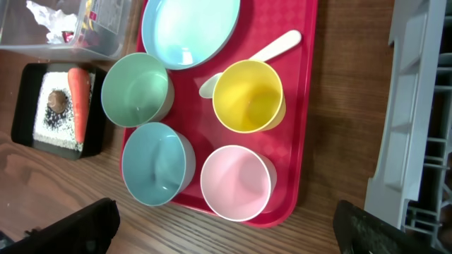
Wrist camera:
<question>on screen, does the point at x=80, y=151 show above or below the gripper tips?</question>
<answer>Above.</answer>
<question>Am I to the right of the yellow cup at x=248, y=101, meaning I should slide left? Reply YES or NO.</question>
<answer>NO.</answer>
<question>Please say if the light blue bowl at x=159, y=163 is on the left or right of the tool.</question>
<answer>Left.</answer>
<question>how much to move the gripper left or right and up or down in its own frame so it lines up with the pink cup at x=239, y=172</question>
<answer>Right 0.019 m; down 0.111 m.</answer>
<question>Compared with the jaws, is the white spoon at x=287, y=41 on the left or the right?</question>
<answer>Right.</answer>
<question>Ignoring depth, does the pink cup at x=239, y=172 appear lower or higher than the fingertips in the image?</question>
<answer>Higher.</answer>
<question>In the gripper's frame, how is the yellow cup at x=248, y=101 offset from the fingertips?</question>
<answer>Right 0.033 m; down 0.027 m; forward 0.228 m.</answer>
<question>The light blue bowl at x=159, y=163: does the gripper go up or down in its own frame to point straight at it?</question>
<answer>Down.</answer>
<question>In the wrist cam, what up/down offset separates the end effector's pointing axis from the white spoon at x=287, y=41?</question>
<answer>Up 0.049 m.</answer>
